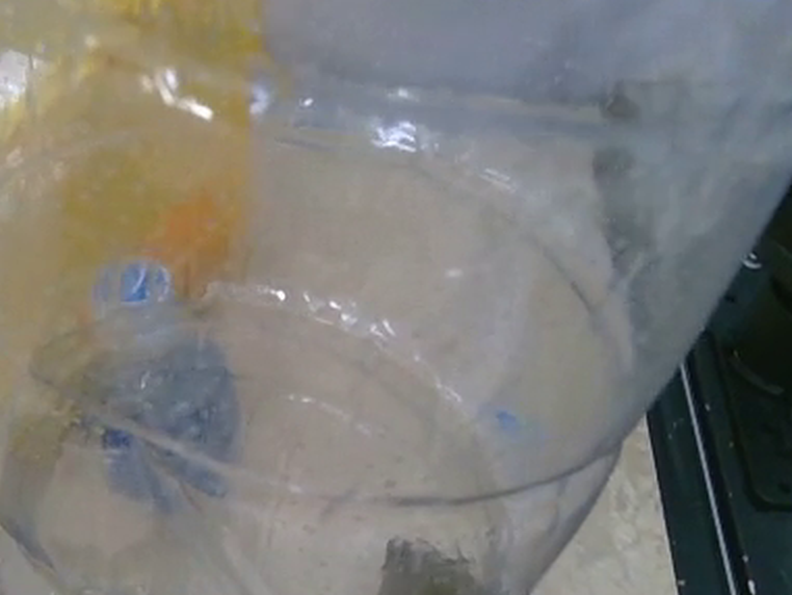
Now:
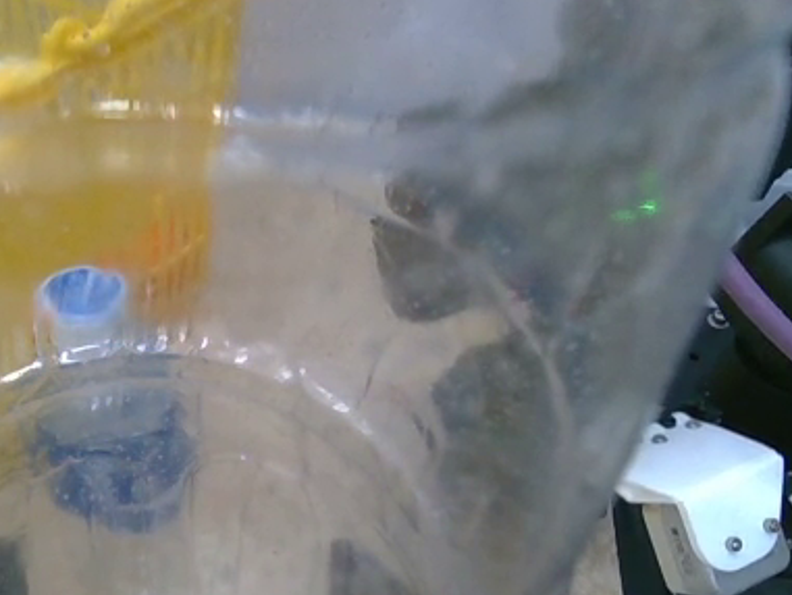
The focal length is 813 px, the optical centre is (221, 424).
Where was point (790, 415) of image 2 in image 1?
out of view
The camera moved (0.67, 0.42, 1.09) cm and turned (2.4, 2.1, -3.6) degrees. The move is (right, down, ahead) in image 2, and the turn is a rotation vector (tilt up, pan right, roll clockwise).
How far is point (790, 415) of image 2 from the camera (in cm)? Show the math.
Same point in image 1: out of view, so can't triangulate
Depth ≈ 41.9 cm
